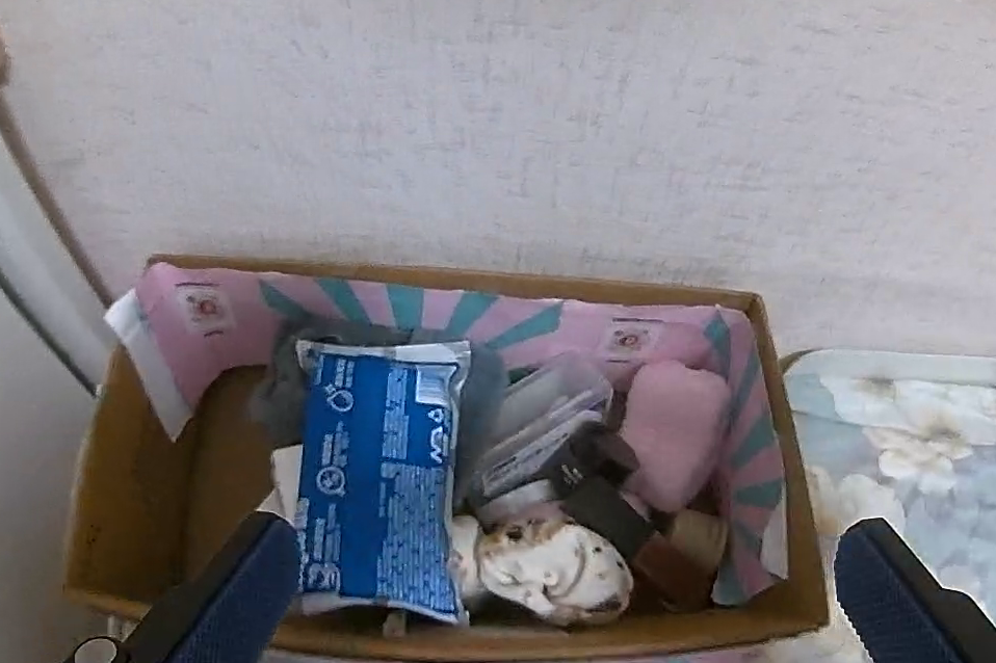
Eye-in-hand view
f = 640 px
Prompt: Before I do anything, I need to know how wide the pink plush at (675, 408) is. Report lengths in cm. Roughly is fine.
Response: 5cm

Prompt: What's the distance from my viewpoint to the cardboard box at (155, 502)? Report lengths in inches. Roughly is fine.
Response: 11in

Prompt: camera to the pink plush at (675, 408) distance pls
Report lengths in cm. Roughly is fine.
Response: 33cm

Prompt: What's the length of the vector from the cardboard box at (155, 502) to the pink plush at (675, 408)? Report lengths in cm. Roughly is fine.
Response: 28cm

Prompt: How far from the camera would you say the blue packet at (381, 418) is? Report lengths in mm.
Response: 250mm

